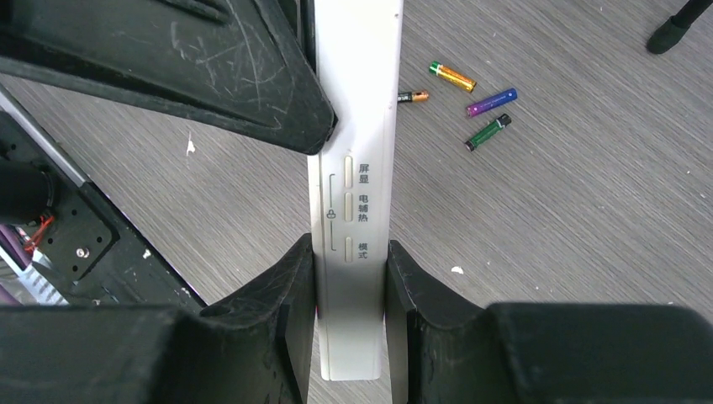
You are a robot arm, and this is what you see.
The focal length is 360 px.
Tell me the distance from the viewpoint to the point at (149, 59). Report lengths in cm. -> About 8.0cm from the camera.
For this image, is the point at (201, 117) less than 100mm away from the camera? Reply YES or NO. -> YES
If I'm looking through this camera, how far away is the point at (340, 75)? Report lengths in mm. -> Roughly 92mm.
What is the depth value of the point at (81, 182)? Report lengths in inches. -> Approximately 14.7in.
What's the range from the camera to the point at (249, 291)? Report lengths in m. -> The point at (249, 291) sits about 0.087m away.
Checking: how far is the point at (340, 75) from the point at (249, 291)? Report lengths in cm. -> Around 5.8cm, point to point.
